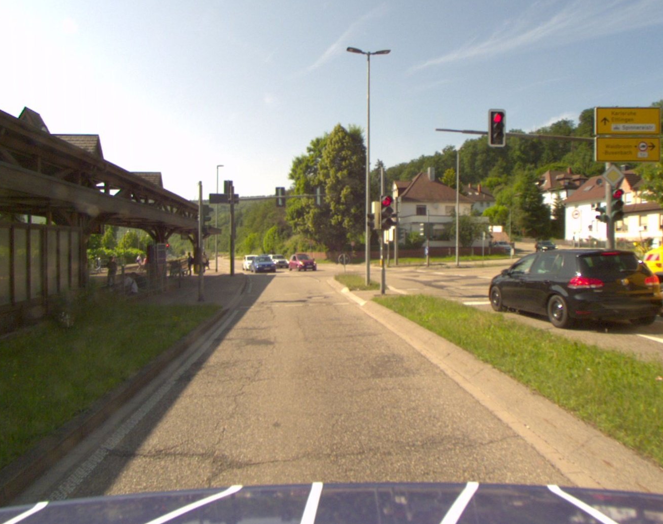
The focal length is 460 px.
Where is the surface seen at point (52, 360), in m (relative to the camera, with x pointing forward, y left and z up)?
(6.64, 4.11, -1.44)

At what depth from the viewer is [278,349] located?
25.8 ft

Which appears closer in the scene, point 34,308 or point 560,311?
point 560,311

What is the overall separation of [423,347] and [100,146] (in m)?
17.8

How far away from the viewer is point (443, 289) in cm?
1875

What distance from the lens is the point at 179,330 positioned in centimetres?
868

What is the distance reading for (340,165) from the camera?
185 ft

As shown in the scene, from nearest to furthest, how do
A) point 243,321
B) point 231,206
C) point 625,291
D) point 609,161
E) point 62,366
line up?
1. point 62,366
2. point 625,291
3. point 243,321
4. point 609,161
5. point 231,206

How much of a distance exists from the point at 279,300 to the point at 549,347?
10.3 metres

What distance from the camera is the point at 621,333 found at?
8.72 m

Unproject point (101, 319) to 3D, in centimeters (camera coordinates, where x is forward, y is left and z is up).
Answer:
(1053, 538, -133)

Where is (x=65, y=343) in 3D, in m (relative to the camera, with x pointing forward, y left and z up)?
(7.95, 4.69, -1.43)

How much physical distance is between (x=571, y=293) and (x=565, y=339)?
0.83 metres

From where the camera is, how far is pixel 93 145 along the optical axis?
759 inches

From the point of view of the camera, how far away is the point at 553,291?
8.65 metres

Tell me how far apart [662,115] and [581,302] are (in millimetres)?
12684

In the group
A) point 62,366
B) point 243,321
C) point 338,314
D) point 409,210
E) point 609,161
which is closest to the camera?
point 62,366

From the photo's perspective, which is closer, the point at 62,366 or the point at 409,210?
the point at 62,366

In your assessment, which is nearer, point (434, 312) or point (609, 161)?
point (434, 312)

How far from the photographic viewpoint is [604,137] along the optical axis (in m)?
16.4

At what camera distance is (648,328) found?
8290 mm

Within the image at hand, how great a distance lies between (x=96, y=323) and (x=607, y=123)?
17.3 metres

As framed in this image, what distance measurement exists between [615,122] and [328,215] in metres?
41.0
